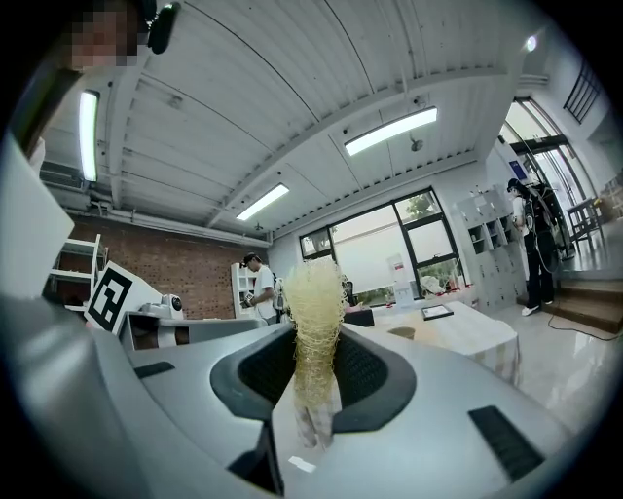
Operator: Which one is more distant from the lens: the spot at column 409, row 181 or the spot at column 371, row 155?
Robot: the spot at column 409, row 181
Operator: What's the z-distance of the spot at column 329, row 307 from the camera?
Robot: 0.08 m
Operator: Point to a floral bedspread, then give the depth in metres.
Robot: I can't find the floral bedspread in this picture.
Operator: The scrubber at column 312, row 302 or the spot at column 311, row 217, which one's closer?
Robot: the scrubber at column 312, row 302
